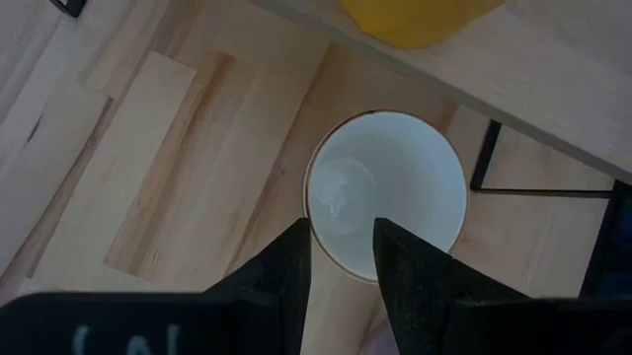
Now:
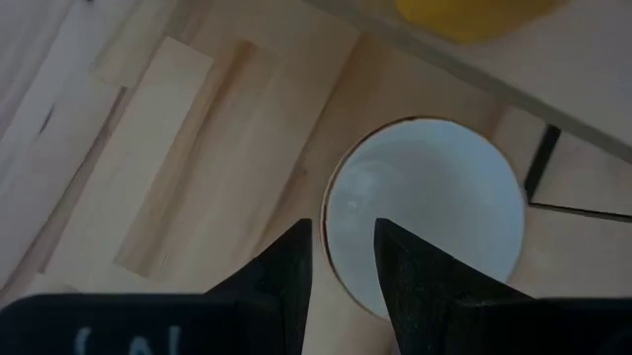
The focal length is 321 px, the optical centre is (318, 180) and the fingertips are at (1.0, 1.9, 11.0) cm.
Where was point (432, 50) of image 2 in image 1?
[385, 56]
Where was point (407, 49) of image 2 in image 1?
[367, 55]
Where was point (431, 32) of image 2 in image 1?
[383, 41]
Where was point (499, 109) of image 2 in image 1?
[450, 108]
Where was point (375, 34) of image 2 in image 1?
[340, 44]
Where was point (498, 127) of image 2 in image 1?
[450, 123]
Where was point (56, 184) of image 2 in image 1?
[45, 189]
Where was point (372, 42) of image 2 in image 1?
[340, 52]
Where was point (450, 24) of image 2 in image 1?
[397, 36]
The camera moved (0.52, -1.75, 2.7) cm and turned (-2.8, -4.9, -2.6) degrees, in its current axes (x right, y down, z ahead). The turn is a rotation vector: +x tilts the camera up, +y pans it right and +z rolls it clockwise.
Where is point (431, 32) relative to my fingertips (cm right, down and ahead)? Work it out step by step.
Same point in image 1: (383, 41)
Lens distortion: small
With the camera's turn undone = (383, 41) rotated by (2.8, 4.9, 2.6) degrees = (421, 22)
Parallax in x = 421 - 431 = -10 px
Pixels from centre = 421 - 318 = 103 px
Depth = (focal length * move right - pixels from centre * move ahead) / parallax = (321 * 0.52 - 103 * 2.7) / (-10) = (166.92 - 278.1) / (-10) = -111.18 / (-10) = 11.1 cm
Right of the camera = (x - centre x) * depth / focal length = (431 - 318) * 11.1 / 321 = 3.9 cm
Down from the camera = (y - centre y) * depth / focal length = (32 - 180) * 11.1 / 321 = -5.1 cm
Offset = (right, down, depth) - fingertips = (3.9, -5.1, 11.1) - (1.0, 1.9, 11.0) = (2.9, -7.0, 0.1) cm
Between the fingers? no
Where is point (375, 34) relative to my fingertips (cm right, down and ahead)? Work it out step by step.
Same point in image 1: (340, 44)
Lens distortion: small
With the camera's turn undone = (340, 44) rotated by (2.8, 4.9, 2.6) degrees = (375, 25)
Parallax in y = 25 - 34 = -9 px, too small to triangulate
Estimated depth ~ 12.9 cm
Right of the camera = (x - centre x) * depth / focal length = (375 - 318) * 12.9 / 321 = 2.3 cm
Down from the camera = (y - centre y) * depth / focal length = (34 - 180) * 12.9 / 321 = -5.9 cm
Offset = (right, down, depth) - fingertips = (2.3, -5.9, 12.9) - (1.0, 1.9, 11.0) = (1.3, -7.8, 1.9) cm
Between the fingers? no
